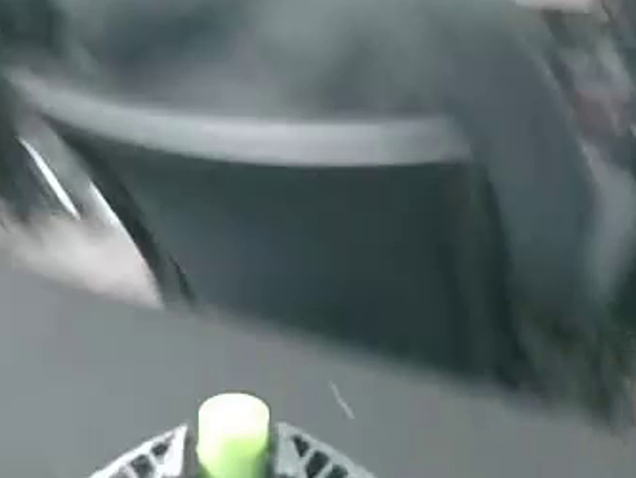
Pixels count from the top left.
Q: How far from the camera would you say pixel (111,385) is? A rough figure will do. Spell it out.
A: twenty-three inches
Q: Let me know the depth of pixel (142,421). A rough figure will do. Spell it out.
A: twenty-one inches
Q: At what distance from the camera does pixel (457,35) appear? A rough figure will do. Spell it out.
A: twenty-two inches
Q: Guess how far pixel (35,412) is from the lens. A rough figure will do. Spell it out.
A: twenty-two inches
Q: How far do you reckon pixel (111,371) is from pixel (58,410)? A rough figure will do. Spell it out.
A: two inches
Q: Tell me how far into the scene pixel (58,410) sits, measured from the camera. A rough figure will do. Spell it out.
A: twenty-two inches
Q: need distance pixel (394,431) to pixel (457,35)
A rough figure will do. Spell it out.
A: ten inches
